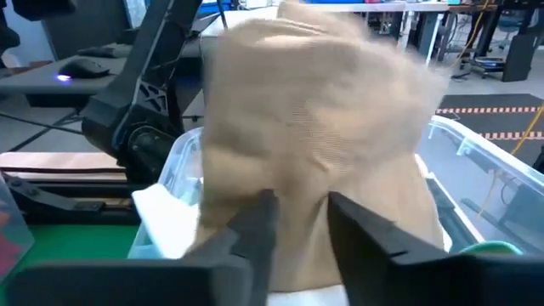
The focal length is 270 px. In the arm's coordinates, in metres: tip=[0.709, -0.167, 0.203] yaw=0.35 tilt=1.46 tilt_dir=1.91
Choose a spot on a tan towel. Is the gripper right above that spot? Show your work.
Tan towel: pixel (314, 110)
Spot straight below the gripper: (302, 201)
Error right in the image: about 0.003 m
Error up in the image: about 0.009 m
Image right, in the arm's axes = (cos(yaw), sin(yaw)) = (cos(0.35), sin(0.35)) = (0.939, 0.343)
Image up, in the arm's axes = (-sin(yaw), cos(yaw)) = (-0.343, 0.939)
Move = error right * image right + error up * image up = 0.003 * (0.939, 0.343) + 0.009 * (-0.343, 0.939) = (0.000, 0.009) m
Goal = tip + move = (0.709, -0.167) + (0.000, 0.009) = (0.709, -0.158) m
Distance to move = sqrt(0.000^2 + 0.009^2) = 0.009 m
Lined up (within 0.02 m)? 0.009 < 0.02, so yes
